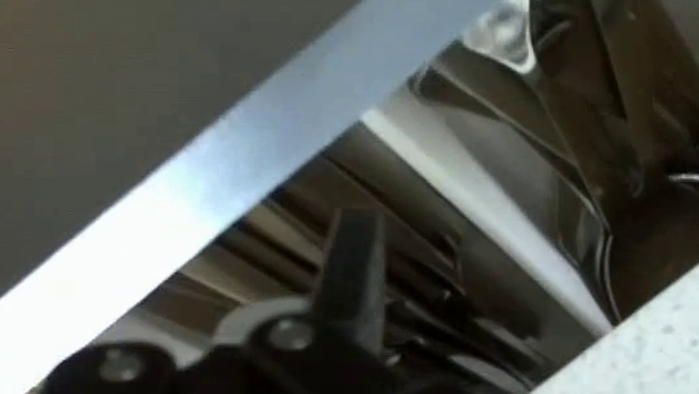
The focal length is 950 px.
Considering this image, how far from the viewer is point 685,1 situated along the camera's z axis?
295mm

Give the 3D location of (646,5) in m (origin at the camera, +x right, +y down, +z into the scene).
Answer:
(0.095, -0.061, 0.292)

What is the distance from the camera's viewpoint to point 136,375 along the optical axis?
0.355ft

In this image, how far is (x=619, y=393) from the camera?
22.8cm

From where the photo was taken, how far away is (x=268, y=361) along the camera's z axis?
0.11 metres

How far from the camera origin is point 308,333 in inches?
4.56

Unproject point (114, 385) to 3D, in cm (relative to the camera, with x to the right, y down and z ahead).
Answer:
(-2.5, 2.0, 10.6)

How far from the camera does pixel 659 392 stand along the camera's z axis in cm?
22.3

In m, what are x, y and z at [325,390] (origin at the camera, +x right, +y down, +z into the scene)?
(-0.002, 0.021, 0.104)

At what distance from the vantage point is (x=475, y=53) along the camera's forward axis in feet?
0.91

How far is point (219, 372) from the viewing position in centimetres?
11.7

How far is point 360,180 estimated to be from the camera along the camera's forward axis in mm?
319

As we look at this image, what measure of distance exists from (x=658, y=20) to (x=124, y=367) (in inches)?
9.43

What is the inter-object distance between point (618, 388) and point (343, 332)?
13.3cm
